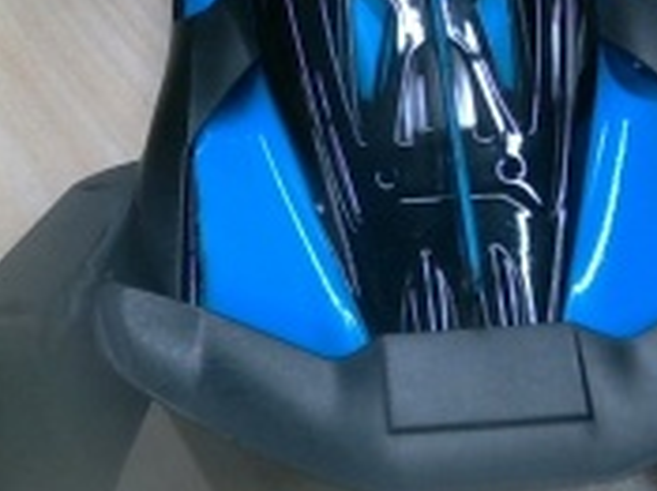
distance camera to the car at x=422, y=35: 3.4 in.
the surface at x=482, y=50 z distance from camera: 3.4 in.
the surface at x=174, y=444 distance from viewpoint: 4.0 in.
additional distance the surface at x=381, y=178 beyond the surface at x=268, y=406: 0.8 in.
